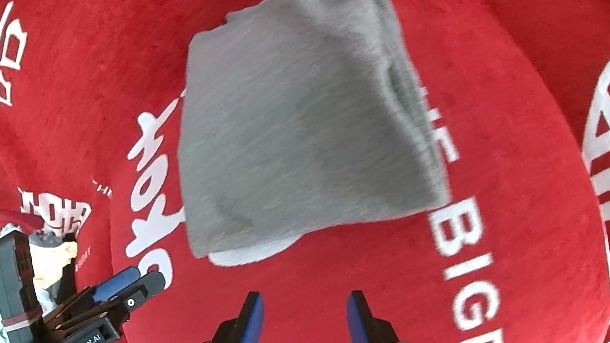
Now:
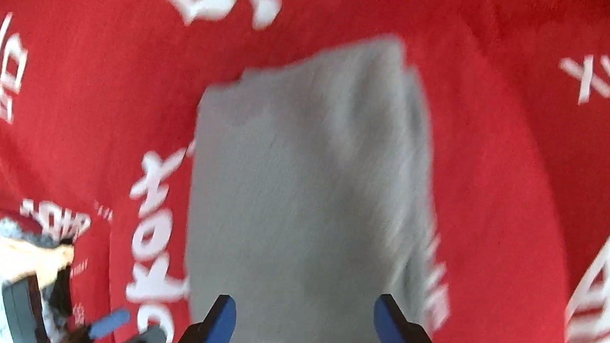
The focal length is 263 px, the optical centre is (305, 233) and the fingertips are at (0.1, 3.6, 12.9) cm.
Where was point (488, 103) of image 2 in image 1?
out of view
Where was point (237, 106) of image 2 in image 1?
[224, 39]
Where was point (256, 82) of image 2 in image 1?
[238, 17]
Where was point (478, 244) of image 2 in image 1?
[467, 87]
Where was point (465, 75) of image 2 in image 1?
out of view
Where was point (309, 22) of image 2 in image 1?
out of view
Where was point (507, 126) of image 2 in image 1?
[469, 9]
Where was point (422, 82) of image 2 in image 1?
out of view
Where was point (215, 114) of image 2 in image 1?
[203, 50]
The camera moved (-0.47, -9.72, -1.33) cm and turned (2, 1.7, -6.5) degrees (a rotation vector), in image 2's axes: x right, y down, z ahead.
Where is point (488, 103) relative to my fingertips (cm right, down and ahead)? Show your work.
In image 1: out of view, so can't triangulate
Depth by eye ≈ 17.8 cm
Right of the camera ≈ 17.0 cm
Down from the camera ≈ -12.0 cm
Offset = (right, down, depth) - fingertips = (17.0, -12.0, 17.8) - (0.1, 3.6, 12.9) = (16.9, -15.6, 4.9) cm
Between the fingers? no
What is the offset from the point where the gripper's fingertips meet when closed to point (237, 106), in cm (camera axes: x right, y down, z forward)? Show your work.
In image 1: (224, 39)
Lens distortion: too large to triangulate
Depth by eye ≈ 25.5 cm
Right of the camera ≈ -7.4 cm
Down from the camera ≈ -13.7 cm
Offset = (right, down, depth) - fingertips = (-7.4, -13.7, 25.5) - (0.1, 3.6, 12.9) = (-7.5, -17.3, 12.6) cm
Between the fingers? no
